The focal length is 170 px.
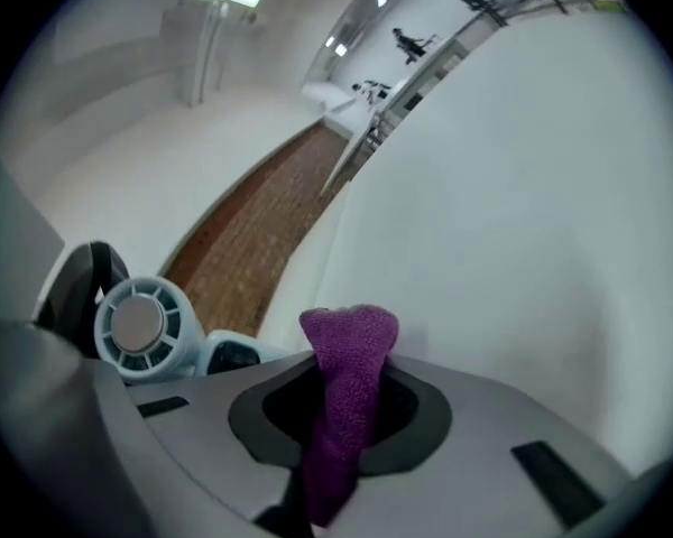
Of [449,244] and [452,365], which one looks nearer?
[452,365]

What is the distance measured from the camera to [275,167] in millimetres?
1588

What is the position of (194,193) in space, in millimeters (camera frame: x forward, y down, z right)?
(965, -540, -1026)

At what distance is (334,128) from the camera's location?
265.3 cm

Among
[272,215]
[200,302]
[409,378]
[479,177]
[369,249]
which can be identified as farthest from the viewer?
[272,215]

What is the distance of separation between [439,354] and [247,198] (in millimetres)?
1598

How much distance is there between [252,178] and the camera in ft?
4.58

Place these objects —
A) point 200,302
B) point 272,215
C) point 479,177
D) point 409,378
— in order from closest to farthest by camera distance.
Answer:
1. point 409,378
2. point 479,177
3. point 200,302
4. point 272,215

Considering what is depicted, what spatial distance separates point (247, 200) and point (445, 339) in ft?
5.20

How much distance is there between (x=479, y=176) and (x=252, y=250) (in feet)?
4.26

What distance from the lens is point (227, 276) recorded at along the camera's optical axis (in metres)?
1.02

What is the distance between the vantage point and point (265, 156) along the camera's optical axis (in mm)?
1420

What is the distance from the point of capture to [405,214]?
0.579 ft

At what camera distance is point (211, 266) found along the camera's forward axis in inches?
38.88

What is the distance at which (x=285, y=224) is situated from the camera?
4.595 ft

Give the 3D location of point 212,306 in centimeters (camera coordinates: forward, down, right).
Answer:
(91.2, 23.2, -76.6)

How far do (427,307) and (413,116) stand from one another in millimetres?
406

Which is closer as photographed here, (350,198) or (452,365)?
(452,365)

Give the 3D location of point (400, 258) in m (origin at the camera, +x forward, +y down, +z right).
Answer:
(0.155, -0.010, 0.061)

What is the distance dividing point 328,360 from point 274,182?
1.79 metres

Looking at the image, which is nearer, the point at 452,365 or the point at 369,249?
the point at 452,365

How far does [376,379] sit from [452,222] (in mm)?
124

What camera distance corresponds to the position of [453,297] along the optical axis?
0.09m
